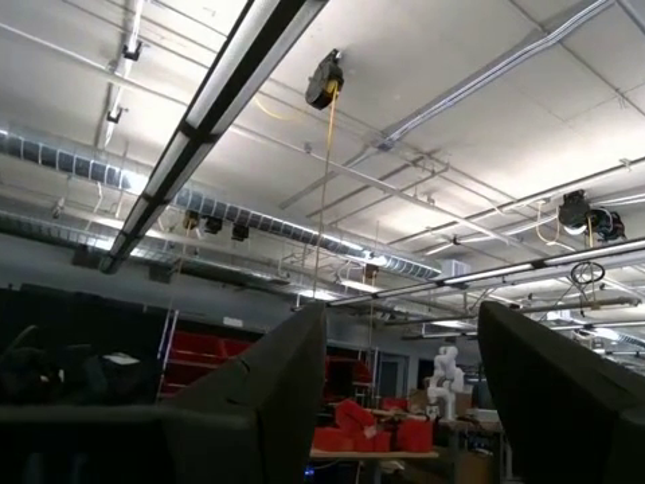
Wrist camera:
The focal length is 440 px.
Q: What's the z-distance of the spot at pixel (x=269, y=156) from the camera?
A: about 3.84 m
Q: Given the spot at pixel (x=71, y=221) and the spot at pixel (x=129, y=93), return the one closer to the camera.
A: the spot at pixel (x=129, y=93)
Q: Next: the spot at pixel (x=436, y=250) or the spot at pixel (x=43, y=69), which is closer to the camera?
A: the spot at pixel (x=43, y=69)
